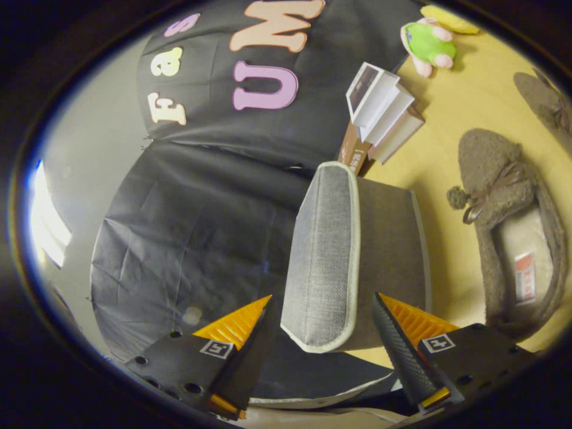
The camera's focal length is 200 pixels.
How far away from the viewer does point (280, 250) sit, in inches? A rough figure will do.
35in
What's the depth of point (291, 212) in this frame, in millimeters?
996mm
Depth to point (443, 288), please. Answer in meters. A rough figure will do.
0.18m
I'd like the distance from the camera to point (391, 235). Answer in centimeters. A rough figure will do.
23cm
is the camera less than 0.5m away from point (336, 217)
yes
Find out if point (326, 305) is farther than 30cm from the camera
no
